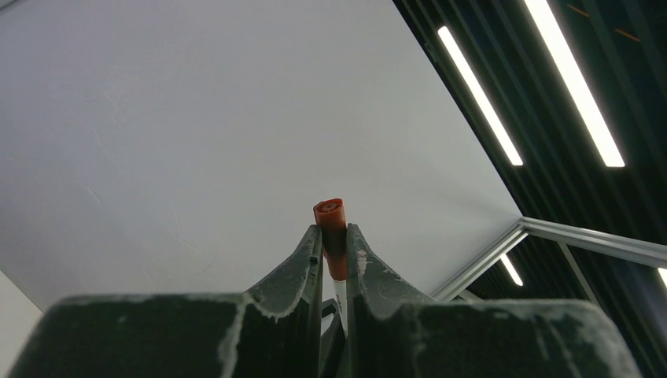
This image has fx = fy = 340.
Q1. I need to know which is nearer the camera, the cap near (330, 224) or the spot at pixel (7, 233).
A1. cap near (330, 224)

Q2. What is the distance between the camera and the spot at pixel (522, 138)? Measure in metres. Digits only.
A2. 2.46

Q3. Quick one: how much further out is the spot at pixel (561, 219) than the spot at pixel (343, 157)? Measure in metres. Digits only.
A3. 1.82

Q4. The spot at pixel (602, 215) is how far from the camera? Measure in metres. Digits only.
A4. 2.17

